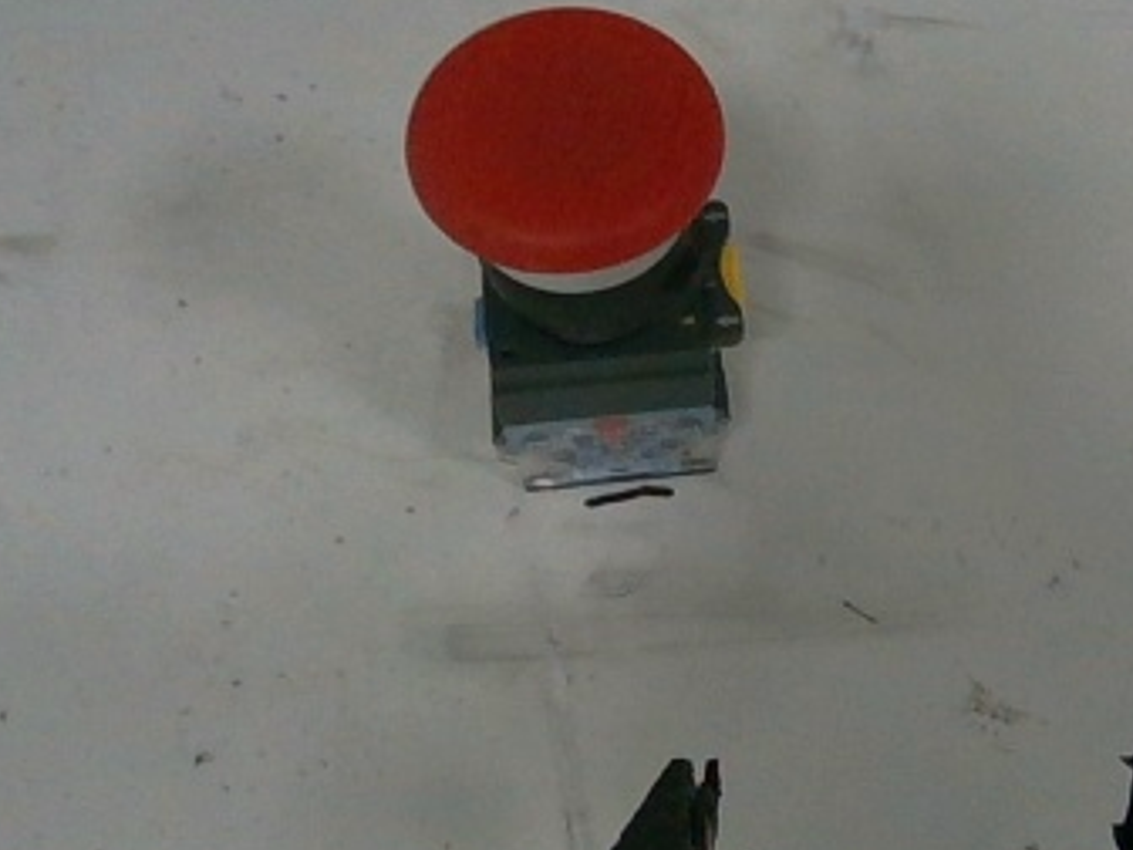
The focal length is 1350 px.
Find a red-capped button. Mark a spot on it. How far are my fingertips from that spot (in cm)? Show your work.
Where the fingertips would meet: at (864, 779), depth ~ 10.0 cm
Red-capped button: at (564, 150), depth ~ 16.3 cm
Forward = object depth - fingertip depth = 16.3 - 10.0 = 6.3 cm
Right of the fingertips ~ -3.1 cm
Down from the fingertips ~ -6.2 cm
Total distance = sqrt(forward**2 + right**2 + down**2) = sqrt(6.3**2 + (-3.1)**2 + (-6.2)**2) = 9.4 cm
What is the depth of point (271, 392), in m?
0.23
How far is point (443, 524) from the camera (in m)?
0.22
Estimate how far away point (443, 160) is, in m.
0.16
